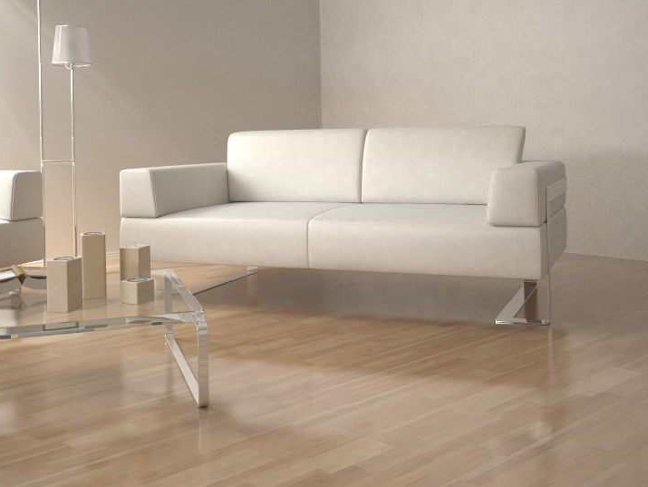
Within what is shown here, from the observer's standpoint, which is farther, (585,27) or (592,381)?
(585,27)

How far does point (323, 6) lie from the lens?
19.6 feet

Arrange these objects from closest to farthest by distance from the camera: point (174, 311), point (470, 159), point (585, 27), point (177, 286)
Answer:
point (174, 311) → point (177, 286) → point (470, 159) → point (585, 27)

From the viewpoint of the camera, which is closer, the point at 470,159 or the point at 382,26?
the point at 470,159

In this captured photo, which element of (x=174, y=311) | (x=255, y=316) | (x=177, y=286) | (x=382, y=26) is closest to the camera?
(x=174, y=311)

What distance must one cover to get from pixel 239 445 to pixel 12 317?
0.70m

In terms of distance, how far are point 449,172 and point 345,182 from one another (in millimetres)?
493

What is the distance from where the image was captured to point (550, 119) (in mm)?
4640

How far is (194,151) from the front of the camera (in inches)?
211

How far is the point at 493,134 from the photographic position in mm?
3441

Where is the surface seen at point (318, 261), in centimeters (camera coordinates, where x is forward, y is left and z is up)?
(310, 2, -7)

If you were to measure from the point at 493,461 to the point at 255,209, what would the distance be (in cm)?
186

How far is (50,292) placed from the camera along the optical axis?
7.02ft

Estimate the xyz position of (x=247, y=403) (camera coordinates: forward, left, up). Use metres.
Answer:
(2.17, 0.20, -0.42)

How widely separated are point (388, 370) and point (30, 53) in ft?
10.5

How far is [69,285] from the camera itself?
2127mm

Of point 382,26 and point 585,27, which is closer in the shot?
point 585,27

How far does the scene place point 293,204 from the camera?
11.7 feet

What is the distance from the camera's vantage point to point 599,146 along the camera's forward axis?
4436 mm

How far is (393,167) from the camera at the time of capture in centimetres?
358

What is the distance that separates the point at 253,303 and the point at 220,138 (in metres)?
2.31

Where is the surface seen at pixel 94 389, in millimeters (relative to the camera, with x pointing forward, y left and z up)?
(2319, 645, -405)

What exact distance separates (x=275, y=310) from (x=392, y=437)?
4.72 feet
